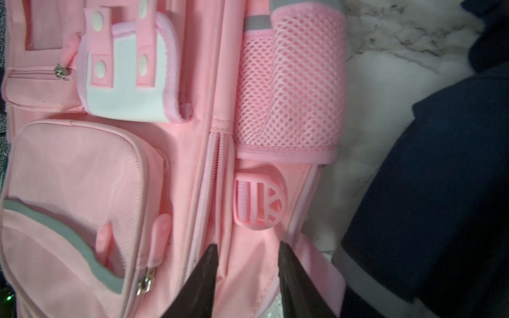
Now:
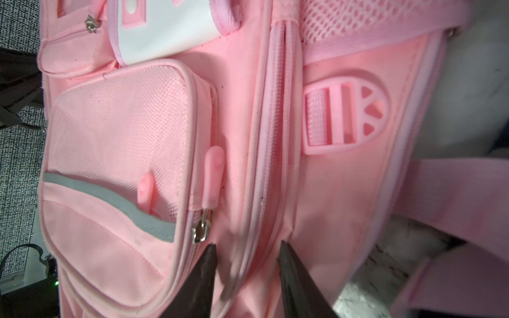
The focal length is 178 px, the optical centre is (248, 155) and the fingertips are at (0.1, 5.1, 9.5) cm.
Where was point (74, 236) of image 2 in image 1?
[34, 268]
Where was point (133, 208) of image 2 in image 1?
[91, 255]
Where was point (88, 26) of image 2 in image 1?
[57, 73]
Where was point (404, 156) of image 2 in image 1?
[293, 241]
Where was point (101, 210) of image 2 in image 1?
[62, 247]
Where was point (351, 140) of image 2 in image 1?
[261, 223]
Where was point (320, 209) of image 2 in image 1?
[244, 265]
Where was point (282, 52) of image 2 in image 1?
[216, 155]
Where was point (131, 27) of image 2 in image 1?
[99, 87]
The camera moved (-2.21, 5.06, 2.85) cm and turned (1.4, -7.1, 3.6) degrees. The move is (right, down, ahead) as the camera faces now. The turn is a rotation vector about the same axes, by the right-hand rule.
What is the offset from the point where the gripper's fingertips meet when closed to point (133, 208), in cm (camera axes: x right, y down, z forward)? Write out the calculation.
Match in image 1: (91, 255)
Lens distortion: small
With the camera's turn undone = (91, 255) rotated by (-1.4, 7.1, -3.6) degrees = (131, 260)
Disparity in y = 260 − 208 = 52 px
Pixels from centre = 260 − 155 = 105 px
Depth = (focal length × move down − pixels from centre × move ahead) / disparity = (178 × 5.06 − 105 × 2.85) / 52 = (900.68 − 299.25) / 52 = 601.43 / 52 = 11.6 cm
Right of the camera ≈ -7.5 cm
Down from the camera ≈ 3.2 cm
Offset = (right, down, depth) − fingertips = (-7.5, 3.2, 11.6) − (0.1, 5.1, 9.5) = (-7.6, -1.9, 2.1) cm
Between the fingers? no
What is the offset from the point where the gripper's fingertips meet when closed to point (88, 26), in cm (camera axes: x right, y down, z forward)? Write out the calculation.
Match in image 1: (57, 73)
Lens distortion: small
With the camera's turn undone = (57, 73) rotated by (-1.4, 7.1, -3.6) degrees = (97, 97)
Disparity in y = 97 − 26 = 71 px
Pixels from centre = 97 − 155 = -58 px
Depth = (focal length × move down − pixels from centre × move ahead) / disparity = (178 × 5.06 − (-58) × 2.85) / 71 = (900.68 − (-165.3)) / 71 = 1065.98 / 71 = 15.0 cm
Right of the camera ≈ -13.6 cm
Down from the camera ≈ -10.1 cm
Offset = (right, down, depth) − fingertips = (-13.6, -10.1, 15.0) − (0.1, 5.1, 9.5) = (-13.7, -15.2, 5.5) cm
Between the fingers? no
